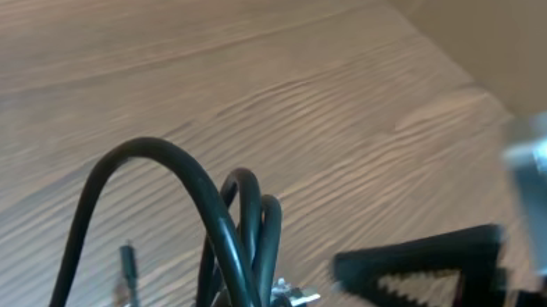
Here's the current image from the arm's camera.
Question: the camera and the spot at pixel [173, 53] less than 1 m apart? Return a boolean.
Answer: True

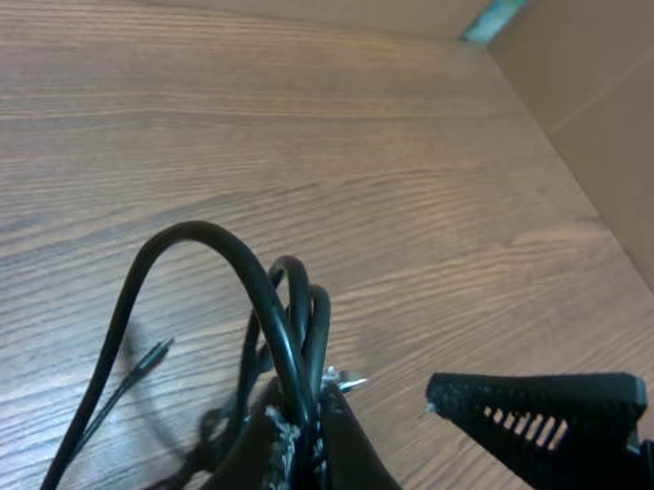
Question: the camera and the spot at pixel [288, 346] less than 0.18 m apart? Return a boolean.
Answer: True

